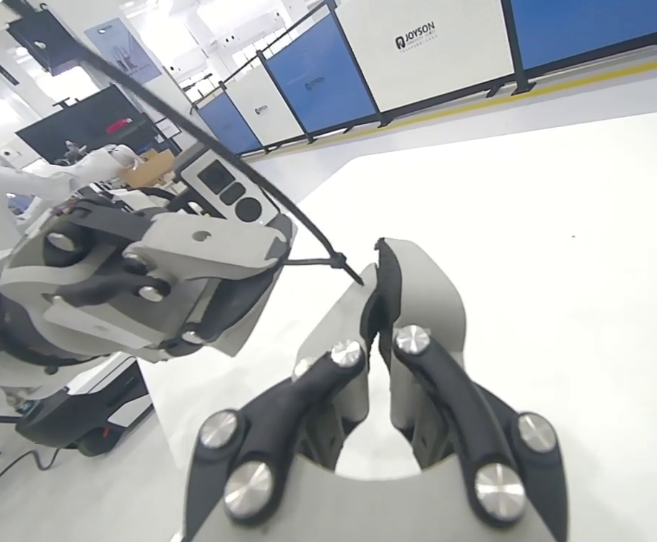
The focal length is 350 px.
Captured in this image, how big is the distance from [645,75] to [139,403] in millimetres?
2896

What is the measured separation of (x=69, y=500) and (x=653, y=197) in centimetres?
217.1

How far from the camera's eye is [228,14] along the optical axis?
5.32 meters

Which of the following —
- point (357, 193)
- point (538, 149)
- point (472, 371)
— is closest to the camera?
point (472, 371)

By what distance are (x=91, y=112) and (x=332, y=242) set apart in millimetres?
4396

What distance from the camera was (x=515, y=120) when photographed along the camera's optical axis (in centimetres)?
171.4

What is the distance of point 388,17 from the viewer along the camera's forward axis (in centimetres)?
232.7

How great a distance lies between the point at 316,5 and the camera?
2694mm

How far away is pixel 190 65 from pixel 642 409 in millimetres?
6651

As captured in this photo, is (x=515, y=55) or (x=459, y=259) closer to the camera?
(x=459, y=259)

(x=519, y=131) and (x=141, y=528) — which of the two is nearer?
(x=141, y=528)

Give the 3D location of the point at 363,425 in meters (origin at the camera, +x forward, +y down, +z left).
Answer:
(0.247, 0.117, -0.031)

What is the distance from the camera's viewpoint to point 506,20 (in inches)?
71.28

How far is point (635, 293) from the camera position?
19.2 centimetres

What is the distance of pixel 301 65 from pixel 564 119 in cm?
263.9

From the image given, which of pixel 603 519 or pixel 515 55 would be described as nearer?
pixel 603 519

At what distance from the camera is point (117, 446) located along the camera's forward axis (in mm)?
1645

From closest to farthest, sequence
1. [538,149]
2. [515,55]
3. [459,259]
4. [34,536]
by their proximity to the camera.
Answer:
[459,259]
[538,149]
[34,536]
[515,55]

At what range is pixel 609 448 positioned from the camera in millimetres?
147

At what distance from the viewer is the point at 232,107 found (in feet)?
15.11

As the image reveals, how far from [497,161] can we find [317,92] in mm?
3459

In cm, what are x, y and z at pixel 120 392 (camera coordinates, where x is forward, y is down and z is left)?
(149.5, 49.0, 81.1)

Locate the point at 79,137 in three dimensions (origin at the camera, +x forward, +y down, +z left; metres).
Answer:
(3.856, -1.392, 2.483)
